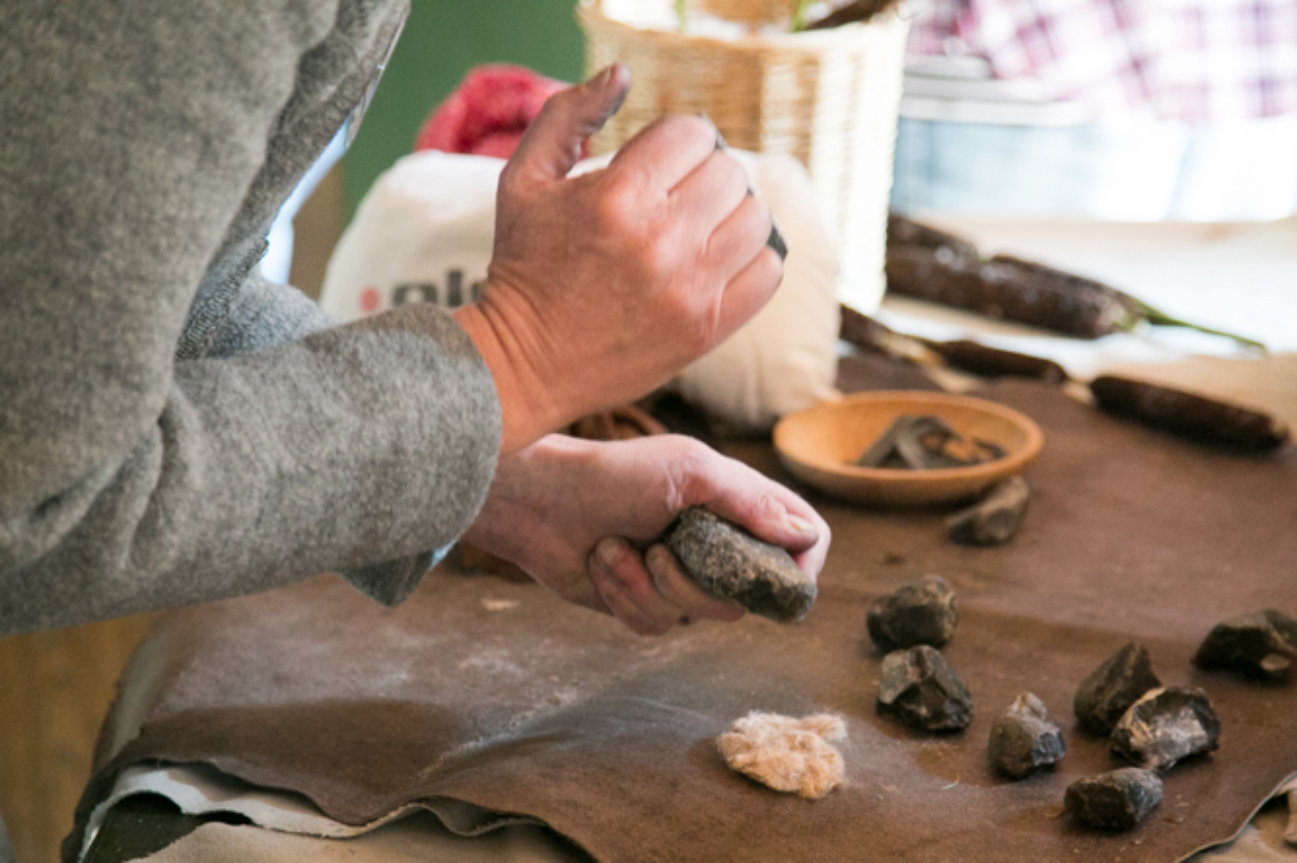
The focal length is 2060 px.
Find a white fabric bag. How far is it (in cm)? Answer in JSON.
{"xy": [455, 257], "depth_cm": 128.6}
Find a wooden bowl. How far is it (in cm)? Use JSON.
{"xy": [870, 416], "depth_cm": 130.8}
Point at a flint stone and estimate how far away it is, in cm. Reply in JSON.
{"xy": [739, 566], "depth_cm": 92.0}
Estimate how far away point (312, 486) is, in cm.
76.9
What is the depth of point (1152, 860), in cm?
86.7
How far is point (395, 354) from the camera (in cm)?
78.9
